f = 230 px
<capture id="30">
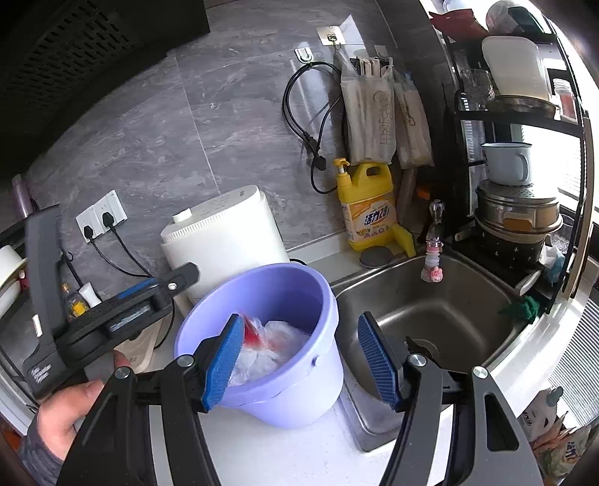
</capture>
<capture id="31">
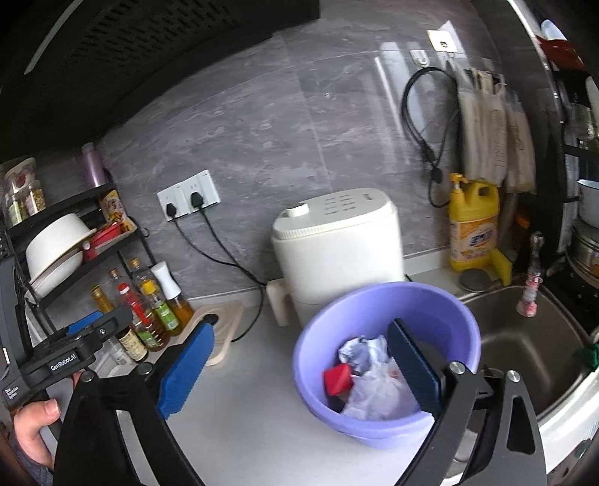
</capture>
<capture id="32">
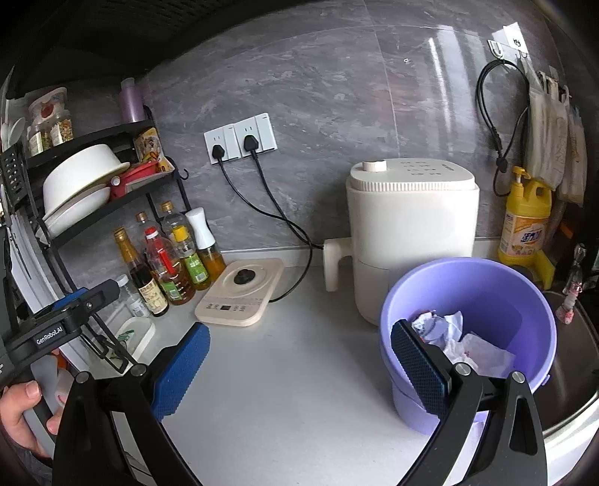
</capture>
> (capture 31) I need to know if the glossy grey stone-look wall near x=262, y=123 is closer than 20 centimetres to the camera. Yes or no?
no
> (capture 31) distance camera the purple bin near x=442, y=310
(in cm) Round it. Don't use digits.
twenty-three centimetres
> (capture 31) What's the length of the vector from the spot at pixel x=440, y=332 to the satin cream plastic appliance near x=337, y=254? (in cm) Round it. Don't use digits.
seventeen centimetres
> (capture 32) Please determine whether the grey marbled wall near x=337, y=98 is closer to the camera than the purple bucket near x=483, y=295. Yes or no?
no
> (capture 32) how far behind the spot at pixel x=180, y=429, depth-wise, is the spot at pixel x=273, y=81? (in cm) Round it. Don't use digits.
thirteen centimetres
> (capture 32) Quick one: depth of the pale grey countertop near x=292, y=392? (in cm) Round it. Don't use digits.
thirty-one centimetres
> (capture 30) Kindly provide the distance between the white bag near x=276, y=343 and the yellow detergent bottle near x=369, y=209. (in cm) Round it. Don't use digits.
thirty-nine centimetres
